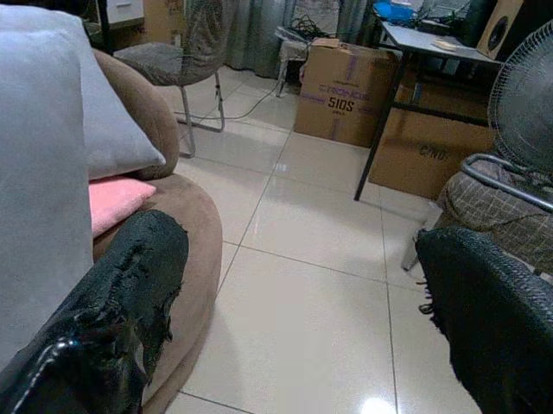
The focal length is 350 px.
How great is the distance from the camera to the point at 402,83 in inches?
56.82

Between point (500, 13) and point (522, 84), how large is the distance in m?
0.47

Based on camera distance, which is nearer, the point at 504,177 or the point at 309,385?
the point at 309,385

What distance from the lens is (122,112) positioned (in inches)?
27.87

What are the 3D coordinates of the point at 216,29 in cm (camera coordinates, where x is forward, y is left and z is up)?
(147.6, 24.7, 73.6)

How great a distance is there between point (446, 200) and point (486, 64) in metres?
0.53

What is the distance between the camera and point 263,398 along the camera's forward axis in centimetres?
86.2

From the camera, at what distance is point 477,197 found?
1.02 meters

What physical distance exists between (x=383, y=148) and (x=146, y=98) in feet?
3.72

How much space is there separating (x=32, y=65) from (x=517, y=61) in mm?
1168

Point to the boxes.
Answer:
(341, 90)

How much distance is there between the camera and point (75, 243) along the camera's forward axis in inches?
15.49

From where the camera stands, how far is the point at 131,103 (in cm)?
82.9

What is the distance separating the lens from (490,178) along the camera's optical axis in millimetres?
1054

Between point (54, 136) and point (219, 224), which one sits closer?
point (54, 136)

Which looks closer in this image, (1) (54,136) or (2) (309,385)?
(1) (54,136)

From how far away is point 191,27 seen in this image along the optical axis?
1.40m

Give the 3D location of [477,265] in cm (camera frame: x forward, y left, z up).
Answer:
(7.5, -4.3, -1.3)
